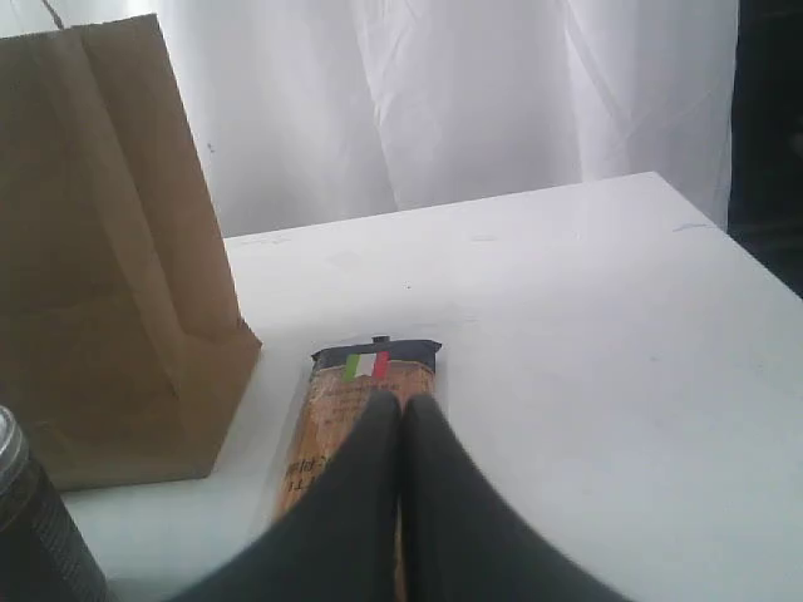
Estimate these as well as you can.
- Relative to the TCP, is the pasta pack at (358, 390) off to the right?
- no
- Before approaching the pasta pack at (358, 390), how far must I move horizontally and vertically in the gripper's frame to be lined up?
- 2.4 cm to the left, 14.7 cm down
